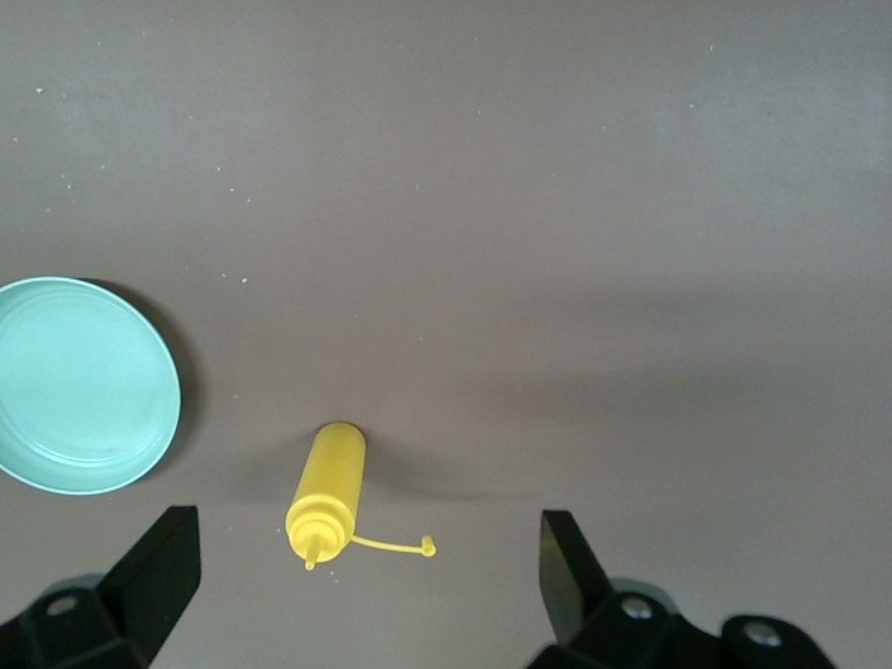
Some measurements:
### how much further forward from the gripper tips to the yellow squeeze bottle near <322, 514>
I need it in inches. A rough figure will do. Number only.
8

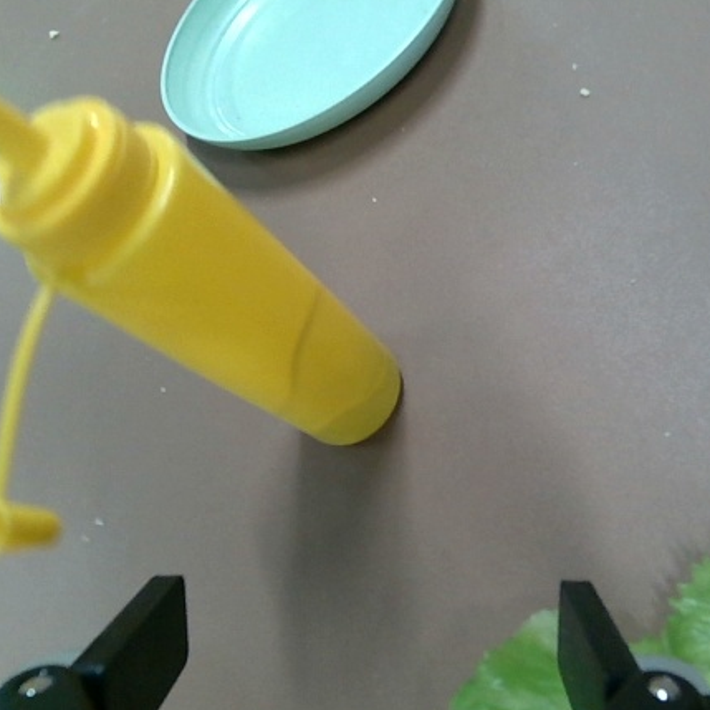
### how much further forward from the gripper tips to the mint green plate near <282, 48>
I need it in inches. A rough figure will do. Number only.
10

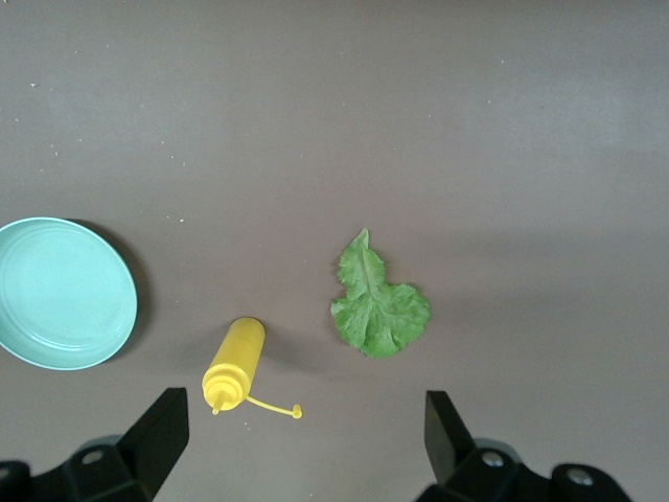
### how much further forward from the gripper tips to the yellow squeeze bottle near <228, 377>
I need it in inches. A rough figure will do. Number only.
8

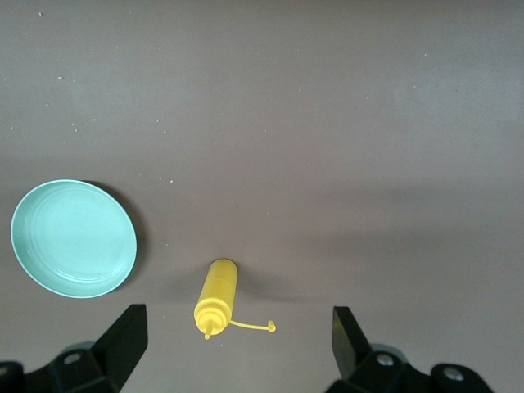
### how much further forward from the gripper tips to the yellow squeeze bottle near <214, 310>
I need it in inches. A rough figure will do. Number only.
8

